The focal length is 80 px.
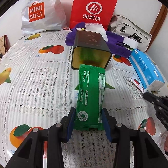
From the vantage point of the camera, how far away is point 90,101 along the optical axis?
0.410ft

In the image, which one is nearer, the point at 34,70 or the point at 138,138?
the point at 138,138

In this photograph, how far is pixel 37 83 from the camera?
142 mm

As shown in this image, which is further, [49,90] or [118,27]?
[118,27]

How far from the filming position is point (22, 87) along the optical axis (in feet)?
0.419

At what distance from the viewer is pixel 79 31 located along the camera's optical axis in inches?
7.53

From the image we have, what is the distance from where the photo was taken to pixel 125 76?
20.5 centimetres

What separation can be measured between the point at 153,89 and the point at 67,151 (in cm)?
29.3

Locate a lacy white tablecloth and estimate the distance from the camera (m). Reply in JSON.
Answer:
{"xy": [31, 80], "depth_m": 0.144}

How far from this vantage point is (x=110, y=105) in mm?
142

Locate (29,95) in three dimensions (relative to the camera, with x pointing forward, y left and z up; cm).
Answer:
(12.3, 10.3, -1.9)

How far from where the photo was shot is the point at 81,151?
87 millimetres

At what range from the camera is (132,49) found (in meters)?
0.291

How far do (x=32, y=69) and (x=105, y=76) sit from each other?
0.168 meters

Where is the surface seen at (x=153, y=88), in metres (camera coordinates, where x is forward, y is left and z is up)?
(0.186, -0.225, -0.010)

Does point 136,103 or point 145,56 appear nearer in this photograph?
point 136,103

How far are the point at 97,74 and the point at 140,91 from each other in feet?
0.457

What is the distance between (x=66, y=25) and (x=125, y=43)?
0.334 metres
